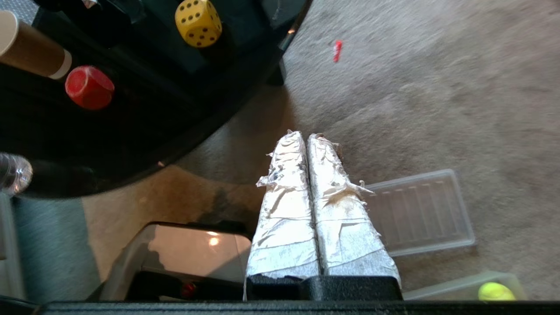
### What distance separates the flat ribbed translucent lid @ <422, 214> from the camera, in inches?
It's about 27.4 inches away.

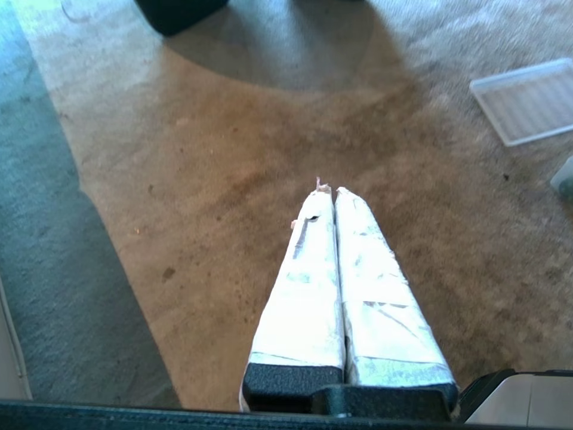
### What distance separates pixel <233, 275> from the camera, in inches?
It's about 28.0 inches away.

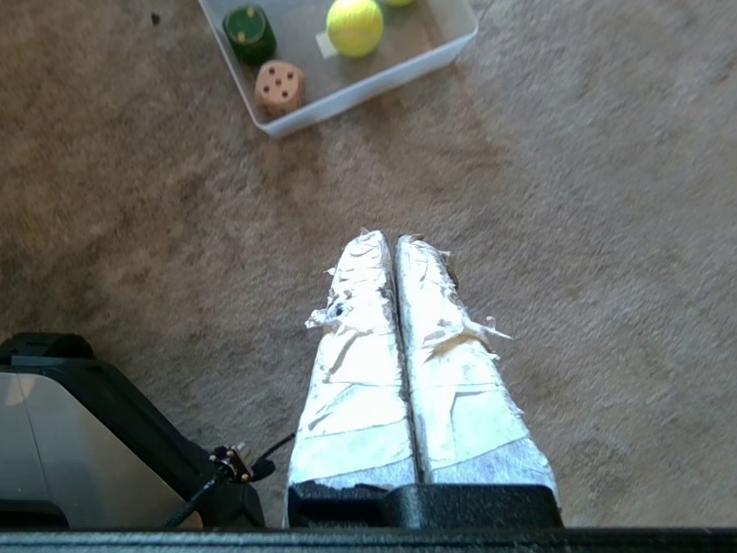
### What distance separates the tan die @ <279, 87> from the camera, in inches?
It's about 21.7 inches away.

